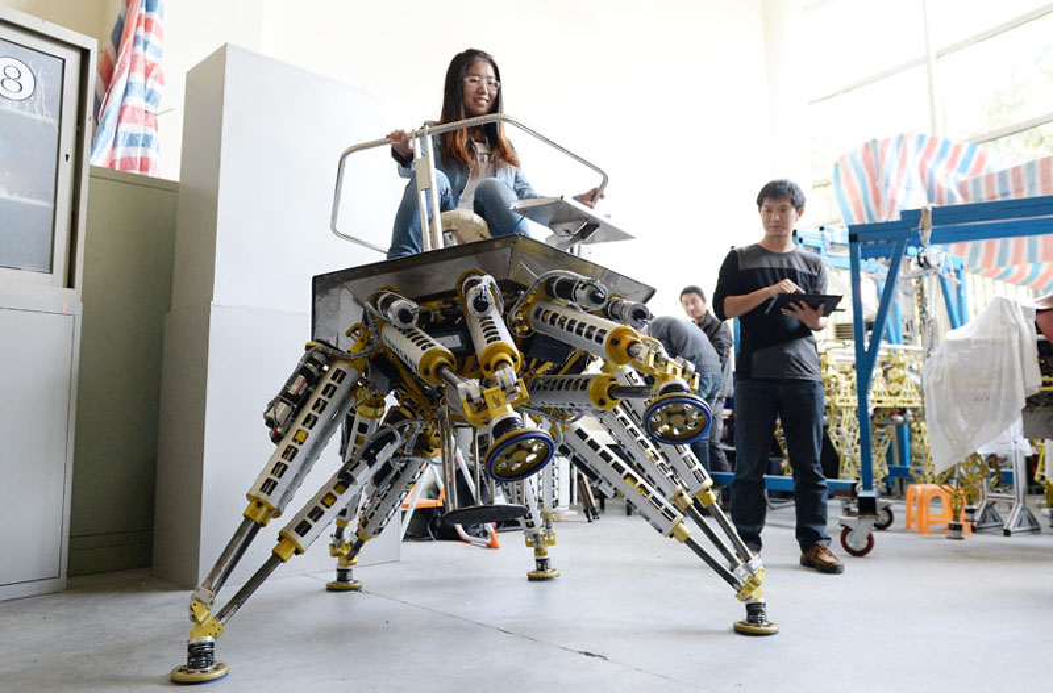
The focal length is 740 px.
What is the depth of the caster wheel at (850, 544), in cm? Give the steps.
Endpoints: (840, 541), (874, 541)
True span ≈ 14.9 cm
Apparent span = 874 - 840 = 34 px
Distance from the camera = focal length × true span / apparent span = 740 × 14.9 / 34 = 324.3 cm
